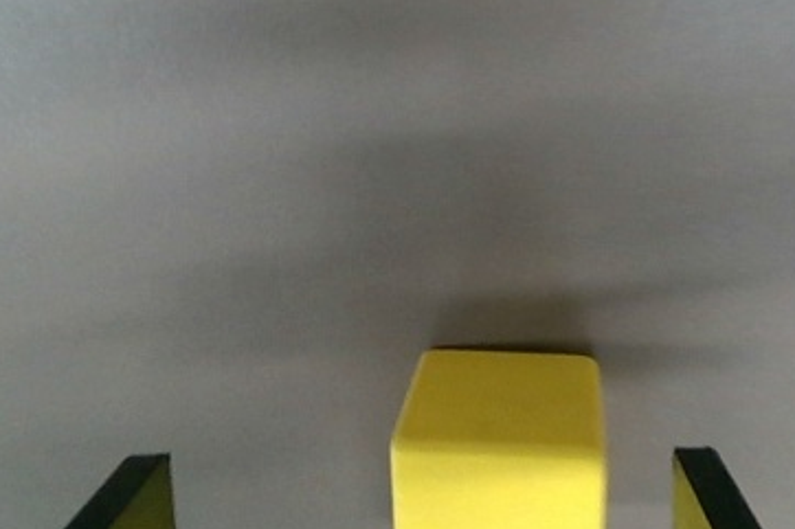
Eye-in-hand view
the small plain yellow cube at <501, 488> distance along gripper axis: 0.034 m.
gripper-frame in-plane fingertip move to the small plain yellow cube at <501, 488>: Right: 0.016 m / down: 0.023 m.
